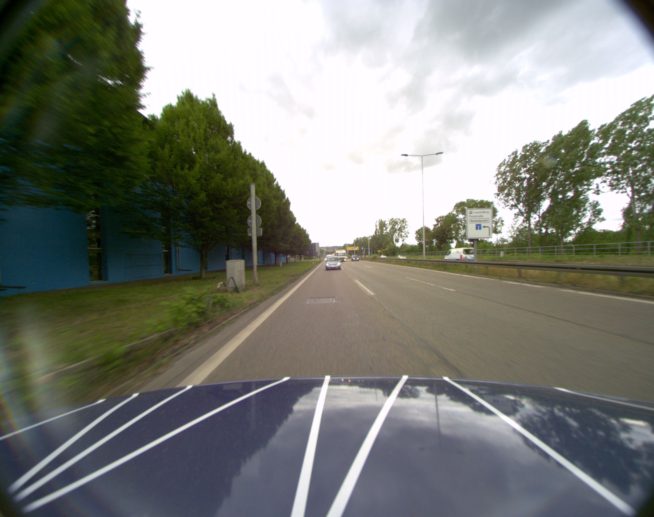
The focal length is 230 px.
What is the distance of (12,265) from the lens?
36.3 feet

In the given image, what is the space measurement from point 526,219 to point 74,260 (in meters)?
52.6

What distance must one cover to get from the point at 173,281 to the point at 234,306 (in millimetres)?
13741

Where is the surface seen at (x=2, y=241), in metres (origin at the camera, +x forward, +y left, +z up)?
(10.78, 15.28, 0.93)

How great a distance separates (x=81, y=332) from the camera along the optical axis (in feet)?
17.8

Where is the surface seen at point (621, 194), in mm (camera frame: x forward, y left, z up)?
(24313, -31003, 7067)

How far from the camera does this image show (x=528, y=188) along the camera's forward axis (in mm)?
35661

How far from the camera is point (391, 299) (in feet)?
29.2

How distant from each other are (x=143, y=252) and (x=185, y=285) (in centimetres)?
778

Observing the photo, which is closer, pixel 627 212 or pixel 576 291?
pixel 576 291

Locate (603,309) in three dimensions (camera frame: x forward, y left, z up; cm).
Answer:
(624, -749, -131)

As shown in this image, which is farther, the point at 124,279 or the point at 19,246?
the point at 124,279

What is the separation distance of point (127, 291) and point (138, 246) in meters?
7.27

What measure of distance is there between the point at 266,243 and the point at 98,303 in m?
18.3

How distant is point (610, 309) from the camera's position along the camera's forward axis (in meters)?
6.21

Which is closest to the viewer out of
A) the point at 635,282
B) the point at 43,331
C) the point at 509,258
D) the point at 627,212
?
the point at 43,331

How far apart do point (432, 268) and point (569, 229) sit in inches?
1032

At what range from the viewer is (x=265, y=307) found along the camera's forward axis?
8.34m

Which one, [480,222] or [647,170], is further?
[647,170]

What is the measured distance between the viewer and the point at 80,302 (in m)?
9.81

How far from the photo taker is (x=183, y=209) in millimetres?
15077

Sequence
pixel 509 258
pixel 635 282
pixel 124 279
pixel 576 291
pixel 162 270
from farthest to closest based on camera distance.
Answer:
pixel 509 258 → pixel 162 270 → pixel 124 279 → pixel 576 291 → pixel 635 282

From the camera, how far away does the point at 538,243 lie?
3609cm
